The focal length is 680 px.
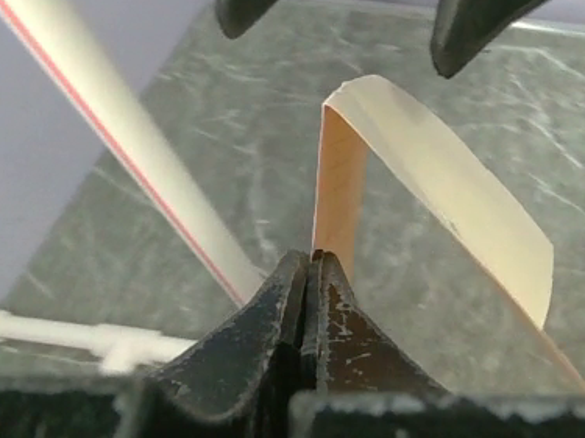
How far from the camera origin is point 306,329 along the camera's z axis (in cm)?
10.0

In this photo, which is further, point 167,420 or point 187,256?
point 187,256

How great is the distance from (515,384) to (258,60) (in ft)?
1.744

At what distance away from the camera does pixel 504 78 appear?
773 mm

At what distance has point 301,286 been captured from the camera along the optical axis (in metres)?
0.119

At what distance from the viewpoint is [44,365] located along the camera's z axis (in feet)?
2.390

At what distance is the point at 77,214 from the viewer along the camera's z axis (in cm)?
83.1

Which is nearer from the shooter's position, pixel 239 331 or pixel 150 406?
pixel 150 406

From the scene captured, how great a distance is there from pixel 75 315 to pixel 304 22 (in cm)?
47.9

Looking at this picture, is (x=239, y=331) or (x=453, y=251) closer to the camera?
(x=239, y=331)

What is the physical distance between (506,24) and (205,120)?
2.290 ft

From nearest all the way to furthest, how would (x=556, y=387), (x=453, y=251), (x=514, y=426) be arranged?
(x=514, y=426)
(x=556, y=387)
(x=453, y=251)

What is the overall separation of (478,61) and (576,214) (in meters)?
0.240

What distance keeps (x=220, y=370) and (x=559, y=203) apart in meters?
0.651

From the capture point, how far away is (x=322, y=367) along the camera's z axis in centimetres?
8.5

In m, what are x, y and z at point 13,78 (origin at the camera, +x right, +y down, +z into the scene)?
(-0.299, -0.152, 0.737)

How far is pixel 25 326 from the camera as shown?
28.70 inches

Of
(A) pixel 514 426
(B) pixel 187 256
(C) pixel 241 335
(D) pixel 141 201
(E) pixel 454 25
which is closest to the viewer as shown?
(A) pixel 514 426

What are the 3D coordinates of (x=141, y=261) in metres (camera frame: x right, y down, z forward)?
(-0.167, 0.046, 0.769)

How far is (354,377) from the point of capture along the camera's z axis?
8.0 centimetres

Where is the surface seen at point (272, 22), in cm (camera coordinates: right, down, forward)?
(-2.7, -27.5, 93.2)

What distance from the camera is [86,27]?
283mm

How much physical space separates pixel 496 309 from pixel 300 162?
28.4cm
